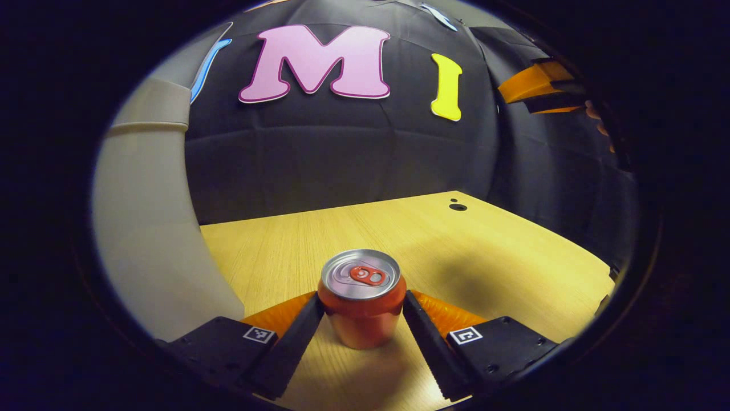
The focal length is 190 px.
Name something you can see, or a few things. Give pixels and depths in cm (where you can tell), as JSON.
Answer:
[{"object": "bin", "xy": [142, 228]}, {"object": "counter", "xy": [513, 257], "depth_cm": 26.9}, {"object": "can", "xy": [363, 298], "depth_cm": 9.7}]

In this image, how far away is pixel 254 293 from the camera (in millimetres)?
204

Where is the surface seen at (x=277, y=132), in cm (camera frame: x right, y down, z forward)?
(-19.2, -19.3, 33.3)

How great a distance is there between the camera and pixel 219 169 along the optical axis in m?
0.318

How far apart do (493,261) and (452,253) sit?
89mm

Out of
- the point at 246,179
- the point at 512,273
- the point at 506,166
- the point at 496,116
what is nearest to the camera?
the point at 512,273

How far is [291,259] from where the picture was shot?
28.9 centimetres

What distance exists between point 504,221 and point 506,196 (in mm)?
327

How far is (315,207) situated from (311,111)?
0.274 metres

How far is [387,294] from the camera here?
10.3 cm

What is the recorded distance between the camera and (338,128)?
381 millimetres

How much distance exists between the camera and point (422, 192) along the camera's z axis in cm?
57.8

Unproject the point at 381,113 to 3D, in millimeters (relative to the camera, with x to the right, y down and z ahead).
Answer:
(42, -270, 394)

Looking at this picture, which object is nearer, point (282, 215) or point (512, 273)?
point (512, 273)

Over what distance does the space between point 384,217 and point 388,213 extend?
27 millimetres

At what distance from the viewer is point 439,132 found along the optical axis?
0.477 m

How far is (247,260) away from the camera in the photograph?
0.273 meters

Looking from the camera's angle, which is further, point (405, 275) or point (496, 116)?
point (496, 116)
